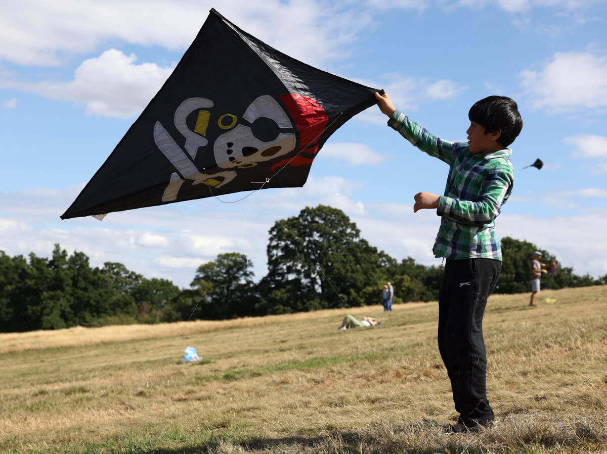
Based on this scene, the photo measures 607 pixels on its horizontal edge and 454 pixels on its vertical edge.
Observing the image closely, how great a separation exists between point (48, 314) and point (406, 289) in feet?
163

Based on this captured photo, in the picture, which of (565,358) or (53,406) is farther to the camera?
(53,406)

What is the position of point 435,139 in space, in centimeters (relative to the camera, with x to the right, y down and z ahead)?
(110, -73, 400)

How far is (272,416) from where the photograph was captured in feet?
16.0

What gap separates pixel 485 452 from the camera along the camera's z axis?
291cm

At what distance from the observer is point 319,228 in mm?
49188

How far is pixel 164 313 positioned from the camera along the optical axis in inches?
2788

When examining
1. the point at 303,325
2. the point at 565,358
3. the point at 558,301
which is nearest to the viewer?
the point at 565,358

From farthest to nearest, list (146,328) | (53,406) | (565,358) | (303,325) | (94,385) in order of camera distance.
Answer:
1. (146,328)
2. (303,325)
3. (94,385)
4. (53,406)
5. (565,358)

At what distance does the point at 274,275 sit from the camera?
51.4 meters

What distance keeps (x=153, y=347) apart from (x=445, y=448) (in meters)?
23.7

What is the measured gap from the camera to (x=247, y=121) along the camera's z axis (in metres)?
4.57

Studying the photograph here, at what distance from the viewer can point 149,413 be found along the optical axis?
19.5 ft

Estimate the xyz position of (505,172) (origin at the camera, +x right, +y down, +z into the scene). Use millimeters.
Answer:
(1398, -374, 3324)

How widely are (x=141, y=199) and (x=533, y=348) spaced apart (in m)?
5.62

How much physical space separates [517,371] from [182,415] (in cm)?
394

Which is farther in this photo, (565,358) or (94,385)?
(94,385)

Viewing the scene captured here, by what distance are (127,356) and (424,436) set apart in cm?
1928

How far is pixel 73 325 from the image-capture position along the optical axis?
6838 cm

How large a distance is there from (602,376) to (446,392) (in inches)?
59.1

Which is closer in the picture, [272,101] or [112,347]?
[272,101]

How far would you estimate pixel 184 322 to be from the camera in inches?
1817

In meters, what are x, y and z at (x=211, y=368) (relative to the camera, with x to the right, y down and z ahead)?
(-1.94, 3.01, 10.18)
